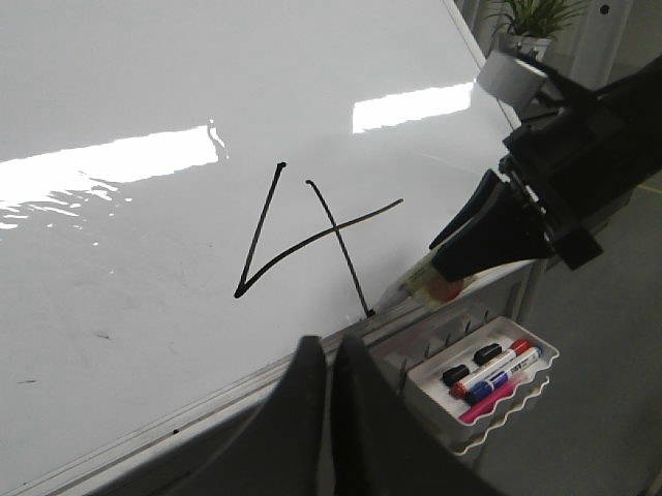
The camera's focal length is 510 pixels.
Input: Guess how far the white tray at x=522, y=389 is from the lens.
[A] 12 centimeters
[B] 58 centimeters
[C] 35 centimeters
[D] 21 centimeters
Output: [B]
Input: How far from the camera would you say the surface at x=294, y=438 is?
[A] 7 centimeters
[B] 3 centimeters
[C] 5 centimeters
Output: [A]
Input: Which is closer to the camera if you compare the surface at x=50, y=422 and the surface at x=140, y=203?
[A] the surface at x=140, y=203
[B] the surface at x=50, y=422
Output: [B]
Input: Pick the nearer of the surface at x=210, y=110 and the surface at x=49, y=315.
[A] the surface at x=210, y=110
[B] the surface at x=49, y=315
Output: [B]
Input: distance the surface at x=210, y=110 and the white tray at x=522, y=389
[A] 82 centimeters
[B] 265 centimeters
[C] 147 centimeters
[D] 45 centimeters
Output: [D]
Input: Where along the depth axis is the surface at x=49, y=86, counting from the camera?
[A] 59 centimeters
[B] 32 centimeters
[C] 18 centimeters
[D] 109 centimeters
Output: [B]
